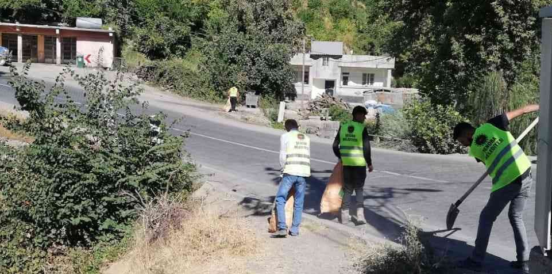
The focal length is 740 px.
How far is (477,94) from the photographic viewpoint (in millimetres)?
21268

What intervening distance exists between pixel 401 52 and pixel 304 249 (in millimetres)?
17263

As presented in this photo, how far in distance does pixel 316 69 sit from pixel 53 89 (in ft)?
138

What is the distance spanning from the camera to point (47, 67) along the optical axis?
4647cm

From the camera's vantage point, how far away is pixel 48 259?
1045 cm

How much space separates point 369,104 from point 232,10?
13295mm

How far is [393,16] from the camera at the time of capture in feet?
76.3

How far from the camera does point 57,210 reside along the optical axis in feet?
33.8

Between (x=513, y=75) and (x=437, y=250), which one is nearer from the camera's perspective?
(x=437, y=250)

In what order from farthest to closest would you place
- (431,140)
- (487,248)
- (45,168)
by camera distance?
(431,140), (45,168), (487,248)

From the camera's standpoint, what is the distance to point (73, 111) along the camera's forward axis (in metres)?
10.9

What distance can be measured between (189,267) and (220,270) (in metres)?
0.57

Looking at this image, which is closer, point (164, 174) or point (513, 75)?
point (164, 174)

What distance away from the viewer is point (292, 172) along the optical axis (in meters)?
8.54

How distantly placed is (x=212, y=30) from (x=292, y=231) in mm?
41893

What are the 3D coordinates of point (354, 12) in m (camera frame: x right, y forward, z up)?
(6.78, 64.42, 10.68)

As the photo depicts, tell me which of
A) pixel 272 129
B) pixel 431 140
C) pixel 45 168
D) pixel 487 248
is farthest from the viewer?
pixel 272 129

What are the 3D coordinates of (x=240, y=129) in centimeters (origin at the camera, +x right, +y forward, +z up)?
(-125, 2628, 25)

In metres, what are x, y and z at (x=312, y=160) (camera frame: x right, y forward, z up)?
(0.85, 17.07, -0.55)

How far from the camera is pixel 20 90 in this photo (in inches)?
423

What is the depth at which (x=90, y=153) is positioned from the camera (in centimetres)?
1048

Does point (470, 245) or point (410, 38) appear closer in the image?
point (470, 245)

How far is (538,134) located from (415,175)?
9.76 m
